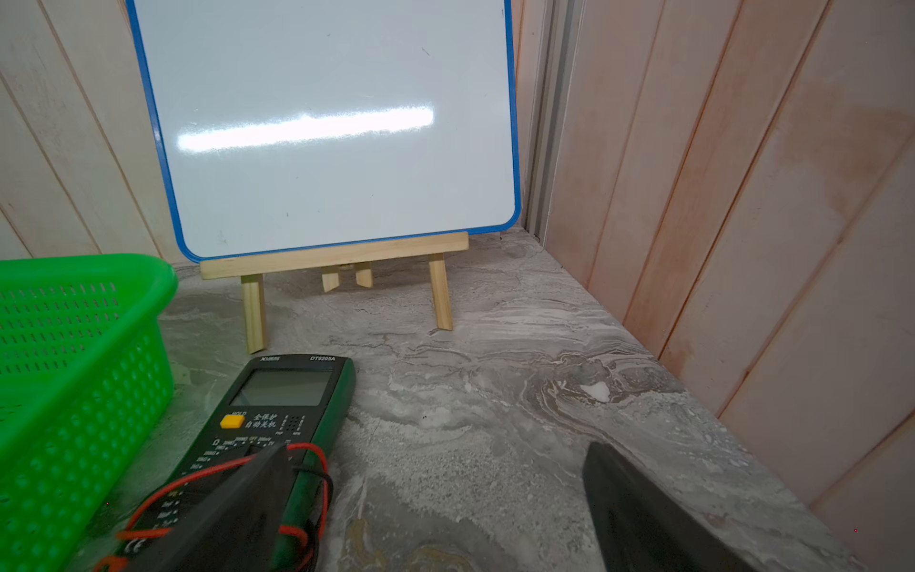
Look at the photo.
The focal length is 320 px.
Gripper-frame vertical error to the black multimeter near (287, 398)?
down 8.3 centimetres
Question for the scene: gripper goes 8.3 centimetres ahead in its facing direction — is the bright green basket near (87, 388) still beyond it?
no
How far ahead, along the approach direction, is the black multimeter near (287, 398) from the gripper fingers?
10.6 centimetres
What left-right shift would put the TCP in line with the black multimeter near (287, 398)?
left 10.9 centimetres
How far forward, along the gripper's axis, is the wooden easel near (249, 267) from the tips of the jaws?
18.3 centimetres
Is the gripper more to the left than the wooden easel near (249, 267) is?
no
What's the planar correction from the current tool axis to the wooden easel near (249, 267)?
left 16.2 centimetres and down 2.3 centimetres
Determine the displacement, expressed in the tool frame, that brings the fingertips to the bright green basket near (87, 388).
left 18.6 centimetres, down 3.4 centimetres and forward 6.2 centimetres
